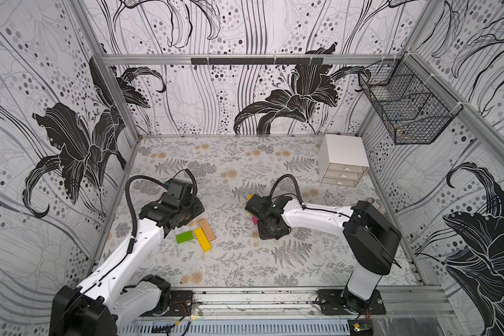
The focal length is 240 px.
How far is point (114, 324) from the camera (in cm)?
43.2
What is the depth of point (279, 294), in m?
0.776
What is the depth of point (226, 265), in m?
0.832
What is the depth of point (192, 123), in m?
1.217
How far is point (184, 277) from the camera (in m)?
0.811
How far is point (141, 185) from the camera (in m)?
1.045
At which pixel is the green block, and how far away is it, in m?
(181, 237), 0.899 m
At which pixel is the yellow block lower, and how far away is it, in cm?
(205, 245), 86.7 cm
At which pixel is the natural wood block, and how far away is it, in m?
(204, 224), 0.917 m
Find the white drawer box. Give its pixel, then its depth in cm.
(345, 163), 92.6 cm
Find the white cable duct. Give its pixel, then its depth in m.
(241, 326), 0.715 m
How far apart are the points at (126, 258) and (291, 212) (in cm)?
39.0
